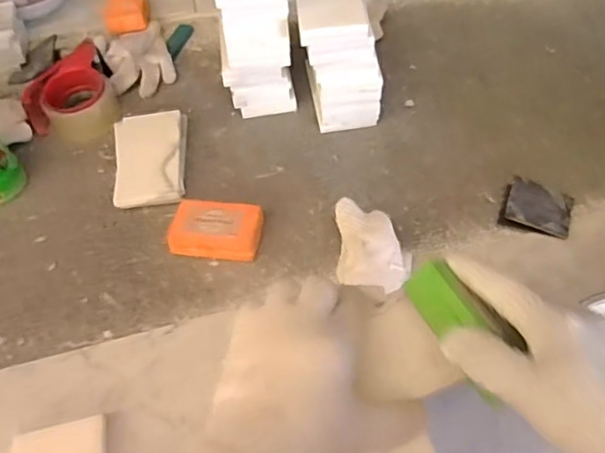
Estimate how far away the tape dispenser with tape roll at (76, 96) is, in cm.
75.0
